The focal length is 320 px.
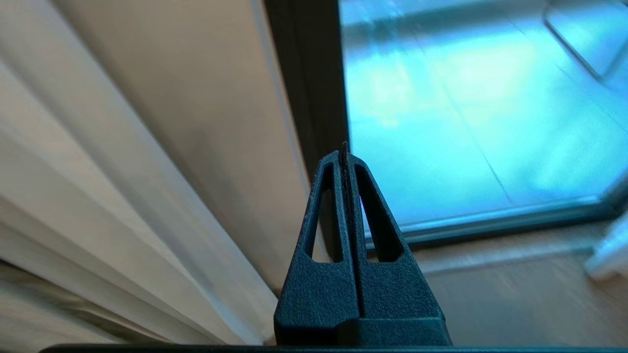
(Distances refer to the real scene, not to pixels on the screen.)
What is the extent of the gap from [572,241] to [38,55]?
1.360 metres

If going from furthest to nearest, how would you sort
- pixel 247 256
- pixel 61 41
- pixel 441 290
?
pixel 441 290 > pixel 247 256 > pixel 61 41

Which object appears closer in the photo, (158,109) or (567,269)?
(158,109)

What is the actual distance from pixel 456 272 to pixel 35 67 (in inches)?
44.07

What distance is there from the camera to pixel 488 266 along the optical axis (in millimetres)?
1036

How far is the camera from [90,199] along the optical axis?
34.0 cm

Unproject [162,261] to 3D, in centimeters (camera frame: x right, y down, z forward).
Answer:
(-21.0, 11.2, 44.6)

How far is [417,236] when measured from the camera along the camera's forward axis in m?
1.072

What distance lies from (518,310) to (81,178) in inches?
44.16

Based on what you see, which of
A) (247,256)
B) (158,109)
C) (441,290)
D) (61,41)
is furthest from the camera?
(441,290)

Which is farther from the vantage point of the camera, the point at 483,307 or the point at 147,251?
the point at 483,307

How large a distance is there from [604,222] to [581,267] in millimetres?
197

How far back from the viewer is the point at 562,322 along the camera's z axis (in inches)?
35.44

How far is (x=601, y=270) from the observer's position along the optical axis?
91.1cm

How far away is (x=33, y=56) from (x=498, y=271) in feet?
3.906

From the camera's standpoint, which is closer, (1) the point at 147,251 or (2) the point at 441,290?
(1) the point at 147,251

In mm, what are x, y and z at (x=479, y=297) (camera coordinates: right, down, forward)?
(517, 360, 982)

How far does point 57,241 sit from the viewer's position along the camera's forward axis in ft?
1.332

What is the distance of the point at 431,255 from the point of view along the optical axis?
3.591 ft

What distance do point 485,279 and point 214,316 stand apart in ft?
2.763

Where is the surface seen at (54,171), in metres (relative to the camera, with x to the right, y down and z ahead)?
(-0.252, -0.009, 0.310)

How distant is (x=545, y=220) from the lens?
1043 mm

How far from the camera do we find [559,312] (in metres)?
0.920
